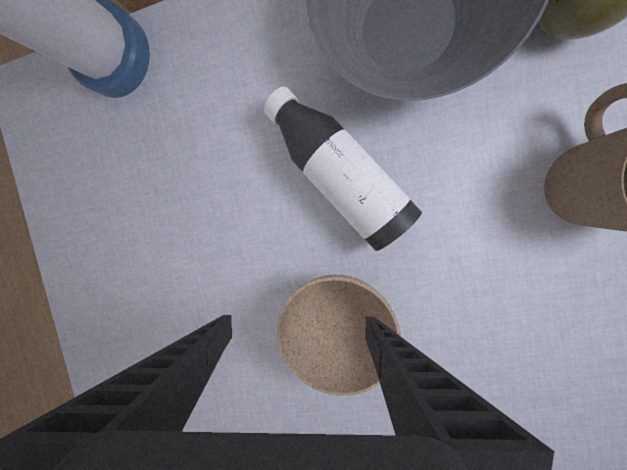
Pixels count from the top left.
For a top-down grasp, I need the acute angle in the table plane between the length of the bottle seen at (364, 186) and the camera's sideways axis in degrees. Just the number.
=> 47
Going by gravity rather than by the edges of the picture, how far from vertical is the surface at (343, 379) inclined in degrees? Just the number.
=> 13
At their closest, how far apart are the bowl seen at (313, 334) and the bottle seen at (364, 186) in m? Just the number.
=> 0.029
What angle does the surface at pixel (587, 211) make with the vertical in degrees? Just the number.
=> 3
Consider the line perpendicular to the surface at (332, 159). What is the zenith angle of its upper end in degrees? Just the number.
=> 1
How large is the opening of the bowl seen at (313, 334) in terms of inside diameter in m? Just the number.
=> 0.100
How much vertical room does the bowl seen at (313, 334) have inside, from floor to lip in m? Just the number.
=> 0.048
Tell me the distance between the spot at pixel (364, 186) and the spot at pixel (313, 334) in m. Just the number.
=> 0.159
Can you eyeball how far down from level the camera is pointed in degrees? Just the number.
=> 79
